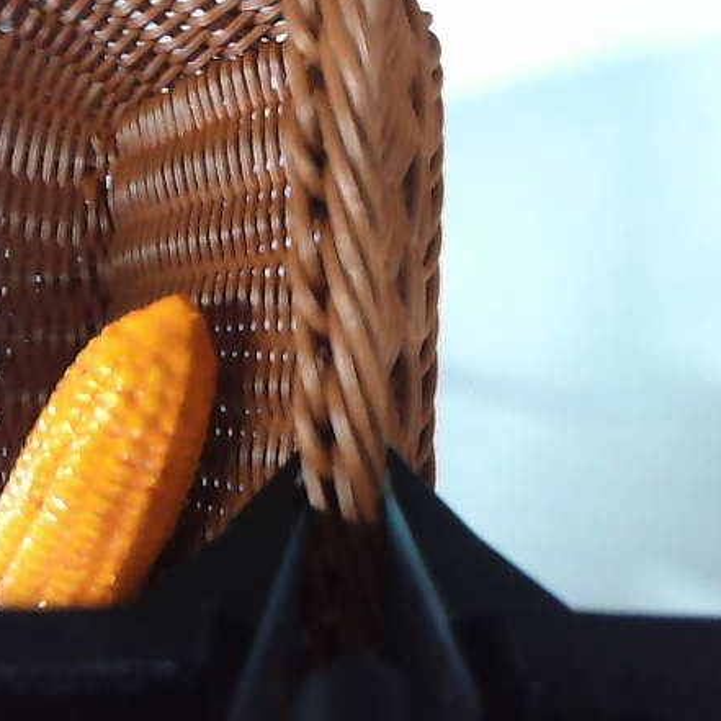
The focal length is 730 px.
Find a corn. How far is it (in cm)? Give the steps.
Position in the image: (105, 460)
Edge pixels: (29, 435), (181, 507)
Span in the image = √((181 - 29)² + (507 - 435)²) = 168 px
Real span ≈ 4.5 cm
Distance from the camera = focal length × real span / span in the image = 730 × 4.5 / 168 = 19.6 cm
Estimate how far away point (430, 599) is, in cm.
8.5
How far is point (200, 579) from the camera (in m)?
0.086
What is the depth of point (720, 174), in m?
0.284
